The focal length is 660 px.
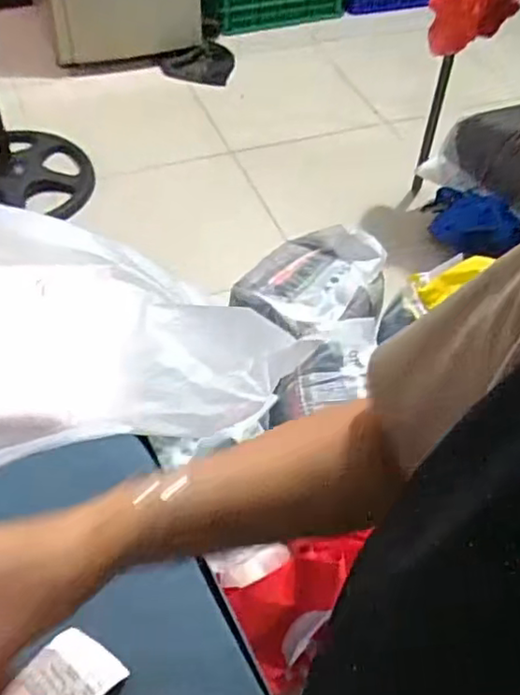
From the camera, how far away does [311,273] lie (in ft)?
4.722

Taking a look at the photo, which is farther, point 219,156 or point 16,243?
point 219,156

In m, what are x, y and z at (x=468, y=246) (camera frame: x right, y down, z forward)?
(0.640, -0.309, 2.030)

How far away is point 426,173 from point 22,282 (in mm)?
1559

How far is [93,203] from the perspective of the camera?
2.204m

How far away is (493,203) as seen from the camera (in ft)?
6.190

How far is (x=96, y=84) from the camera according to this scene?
7.952ft

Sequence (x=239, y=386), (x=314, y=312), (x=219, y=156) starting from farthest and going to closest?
(x=219, y=156), (x=314, y=312), (x=239, y=386)

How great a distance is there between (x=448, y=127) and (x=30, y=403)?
171.0cm

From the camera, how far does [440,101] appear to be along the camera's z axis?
190.7 cm

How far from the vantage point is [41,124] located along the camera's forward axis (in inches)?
89.10

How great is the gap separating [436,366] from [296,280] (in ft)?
3.548

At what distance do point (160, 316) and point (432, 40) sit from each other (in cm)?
141.6

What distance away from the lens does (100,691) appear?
0.491 metres

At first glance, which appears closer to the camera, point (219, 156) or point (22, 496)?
point (22, 496)

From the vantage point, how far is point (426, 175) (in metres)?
2.050

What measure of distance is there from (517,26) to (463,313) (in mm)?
1724

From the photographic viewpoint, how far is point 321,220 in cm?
272.4

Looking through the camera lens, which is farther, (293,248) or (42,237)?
(293,248)

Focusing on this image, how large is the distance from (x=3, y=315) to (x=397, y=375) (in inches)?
21.07

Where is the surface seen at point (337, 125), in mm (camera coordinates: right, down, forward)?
(293, -835, 2531)

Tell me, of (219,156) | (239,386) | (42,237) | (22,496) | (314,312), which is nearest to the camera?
(22,496)

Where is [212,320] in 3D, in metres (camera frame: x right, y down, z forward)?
(-0.050, -0.028, 0.715)
